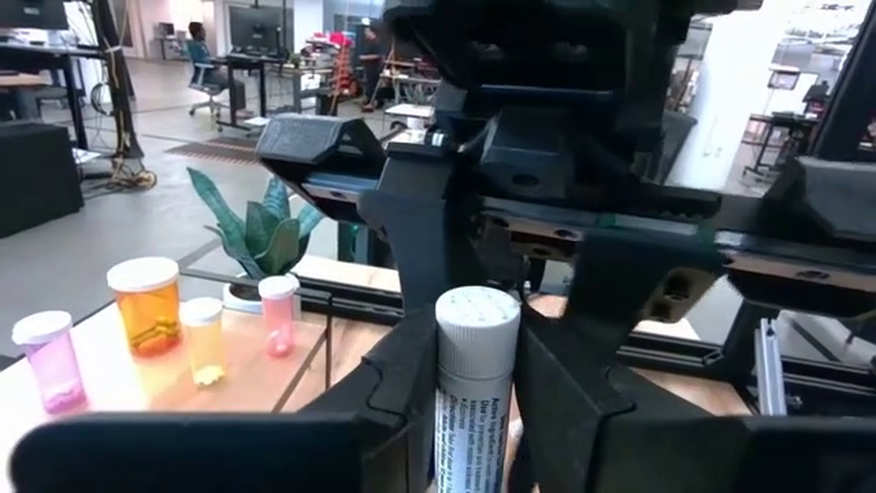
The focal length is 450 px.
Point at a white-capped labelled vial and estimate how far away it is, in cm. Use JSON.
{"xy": [201, 308], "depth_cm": 31.0}
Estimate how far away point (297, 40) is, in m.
5.350
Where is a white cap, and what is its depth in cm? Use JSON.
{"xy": [475, 310], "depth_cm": 9.0}
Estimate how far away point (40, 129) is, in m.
2.645
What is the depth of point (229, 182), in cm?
386.0
